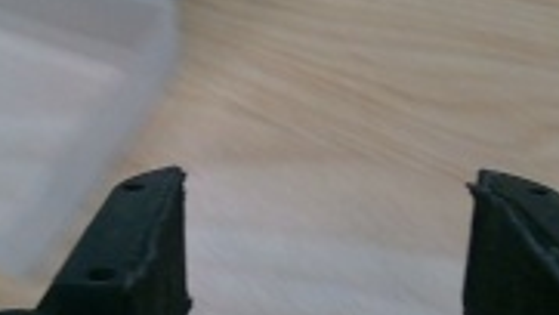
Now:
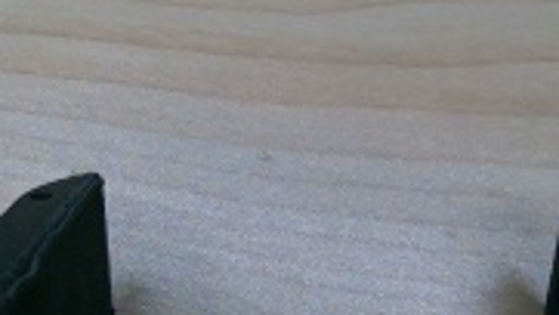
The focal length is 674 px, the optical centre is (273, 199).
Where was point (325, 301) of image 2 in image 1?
out of view
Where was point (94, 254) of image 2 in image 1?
on the gripper
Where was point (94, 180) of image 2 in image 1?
on the gripper
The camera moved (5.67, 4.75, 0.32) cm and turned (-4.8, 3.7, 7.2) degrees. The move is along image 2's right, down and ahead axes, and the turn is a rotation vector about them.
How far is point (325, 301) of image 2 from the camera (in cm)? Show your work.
Match in image 1: out of view, so can't triangulate
Depth ≈ 10.8 cm
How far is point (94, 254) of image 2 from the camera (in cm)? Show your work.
Match in image 1: it moves with the camera, so can't triangulate
Depth ≈ 8.6 cm
